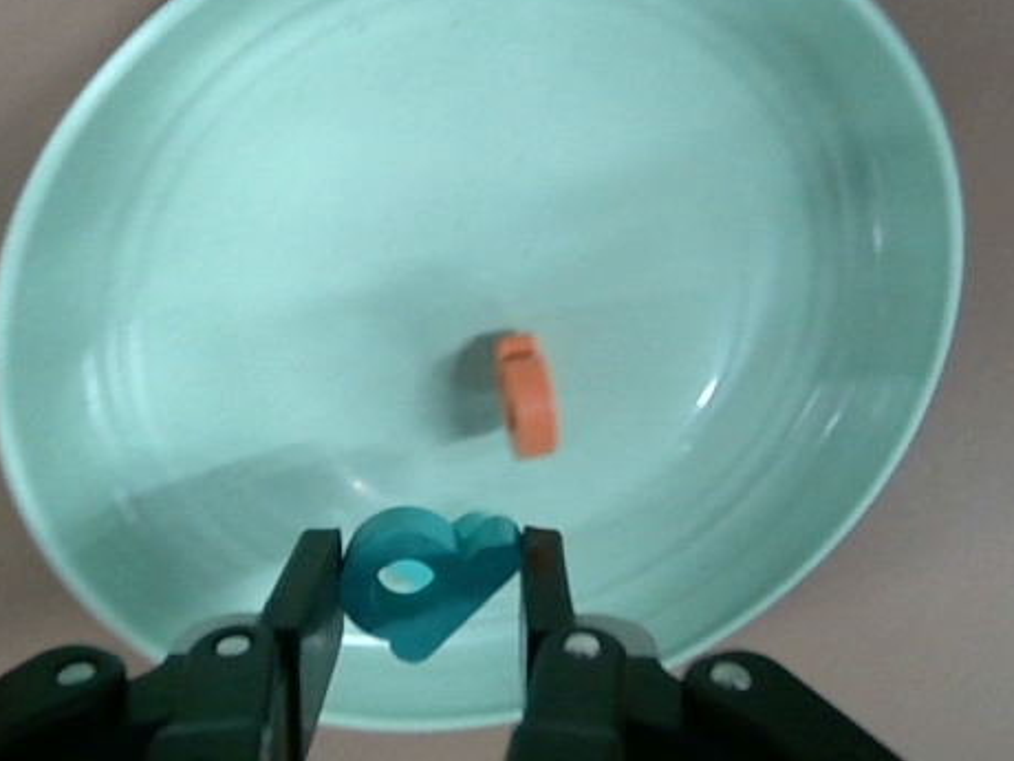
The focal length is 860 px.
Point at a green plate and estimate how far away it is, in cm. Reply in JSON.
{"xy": [221, 179], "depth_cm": 16.2}
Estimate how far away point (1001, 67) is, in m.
0.198
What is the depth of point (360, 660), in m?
0.217
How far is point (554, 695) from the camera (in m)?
0.105
